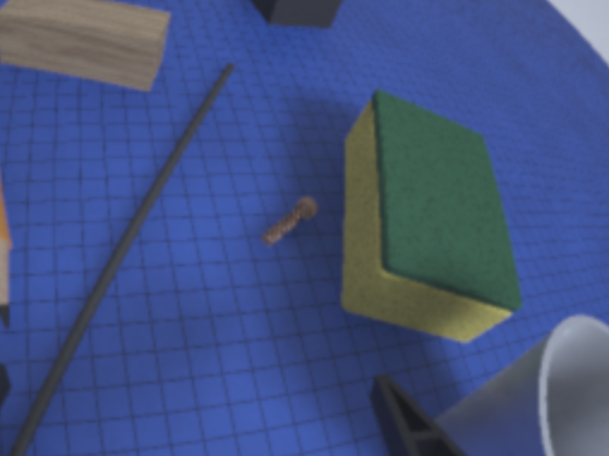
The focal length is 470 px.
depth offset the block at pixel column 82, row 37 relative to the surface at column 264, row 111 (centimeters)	-5.3
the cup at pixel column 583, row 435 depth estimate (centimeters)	15.2
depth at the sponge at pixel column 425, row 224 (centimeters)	18.7
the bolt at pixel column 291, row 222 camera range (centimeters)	20.5
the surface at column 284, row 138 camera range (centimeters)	24.6
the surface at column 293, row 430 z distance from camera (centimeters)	16.0
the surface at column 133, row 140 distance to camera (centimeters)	20.8
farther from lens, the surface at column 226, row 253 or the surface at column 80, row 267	surface at column 226, row 253
